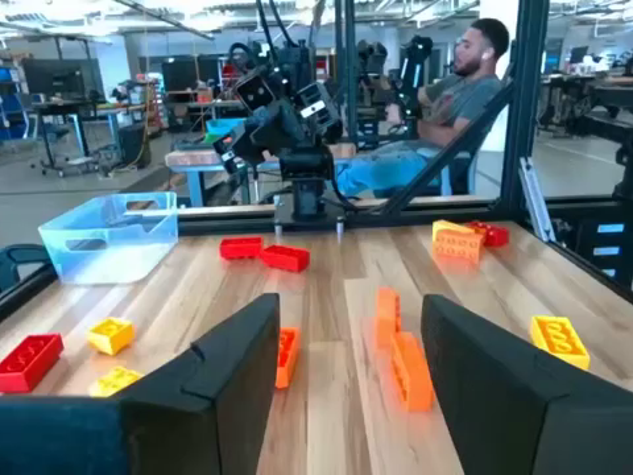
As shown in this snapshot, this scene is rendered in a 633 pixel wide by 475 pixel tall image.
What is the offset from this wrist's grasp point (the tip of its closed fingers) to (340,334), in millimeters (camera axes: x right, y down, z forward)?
(15, 81, 336)

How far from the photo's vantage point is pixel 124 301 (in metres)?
0.537

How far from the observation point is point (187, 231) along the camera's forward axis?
769 mm

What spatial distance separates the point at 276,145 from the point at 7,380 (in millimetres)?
410

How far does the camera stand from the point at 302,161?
699mm

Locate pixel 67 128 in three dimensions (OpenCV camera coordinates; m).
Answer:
(-2.694, -1.178, 4.626)

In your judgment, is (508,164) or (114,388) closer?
(114,388)

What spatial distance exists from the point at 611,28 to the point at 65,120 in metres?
5.495

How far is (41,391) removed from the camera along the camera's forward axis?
1.252 feet

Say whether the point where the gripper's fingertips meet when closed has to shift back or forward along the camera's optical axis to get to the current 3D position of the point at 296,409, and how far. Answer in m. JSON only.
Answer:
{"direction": "forward", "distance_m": 0.237}

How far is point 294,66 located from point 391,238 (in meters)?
0.306

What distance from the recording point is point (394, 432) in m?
0.319

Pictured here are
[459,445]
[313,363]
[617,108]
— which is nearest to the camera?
[459,445]

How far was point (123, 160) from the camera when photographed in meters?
4.434

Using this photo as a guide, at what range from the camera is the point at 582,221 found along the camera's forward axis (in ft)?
2.472

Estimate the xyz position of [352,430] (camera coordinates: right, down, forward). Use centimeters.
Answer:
(2.8, 14.7, 32.2)

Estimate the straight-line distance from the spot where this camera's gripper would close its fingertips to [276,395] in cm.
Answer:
28.2

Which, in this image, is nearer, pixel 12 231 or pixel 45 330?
pixel 45 330

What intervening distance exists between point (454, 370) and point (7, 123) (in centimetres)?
541.9

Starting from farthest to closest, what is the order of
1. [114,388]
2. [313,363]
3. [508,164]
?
[508,164] → [313,363] → [114,388]

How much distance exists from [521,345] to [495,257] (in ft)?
1.892

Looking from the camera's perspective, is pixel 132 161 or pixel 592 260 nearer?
pixel 592 260

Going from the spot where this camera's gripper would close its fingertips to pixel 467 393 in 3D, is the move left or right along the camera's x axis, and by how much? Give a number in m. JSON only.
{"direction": "right", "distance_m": 0.019}

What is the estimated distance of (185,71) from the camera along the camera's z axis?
170.30 inches

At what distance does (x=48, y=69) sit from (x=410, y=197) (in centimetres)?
466.0

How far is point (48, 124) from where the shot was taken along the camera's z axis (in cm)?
458.7

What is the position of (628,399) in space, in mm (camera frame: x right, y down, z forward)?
(45, 23, 60)
